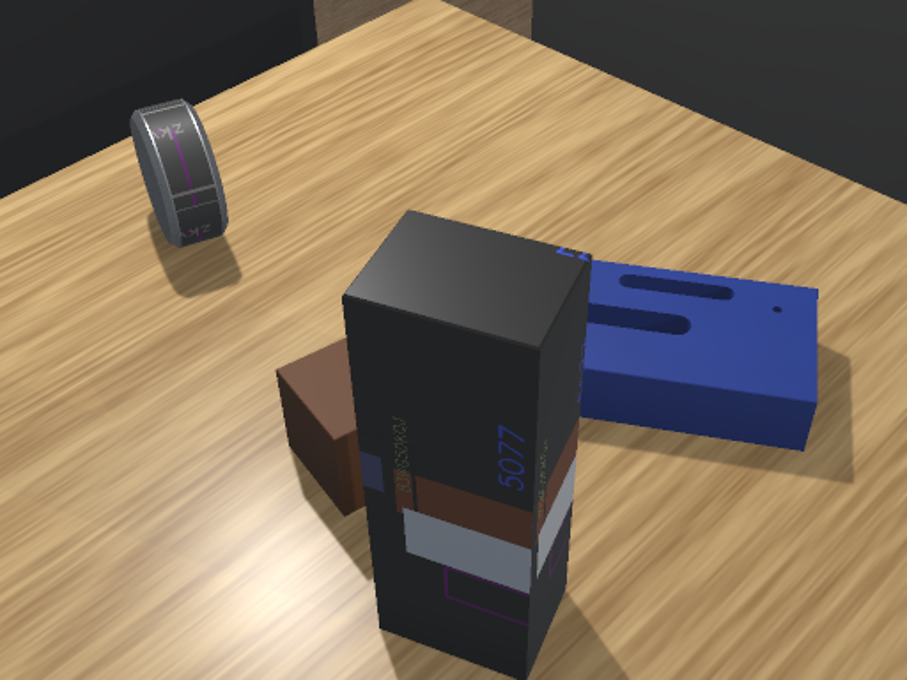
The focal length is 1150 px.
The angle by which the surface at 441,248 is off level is 0°.
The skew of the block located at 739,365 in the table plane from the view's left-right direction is 13°.
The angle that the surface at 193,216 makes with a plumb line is 5°.
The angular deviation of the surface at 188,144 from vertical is 54°.
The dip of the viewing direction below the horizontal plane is 43°.
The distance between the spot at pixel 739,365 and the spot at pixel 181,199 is 0.323 metres.
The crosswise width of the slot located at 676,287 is 0.012 metres.
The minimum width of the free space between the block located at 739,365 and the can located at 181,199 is 0.169 metres.
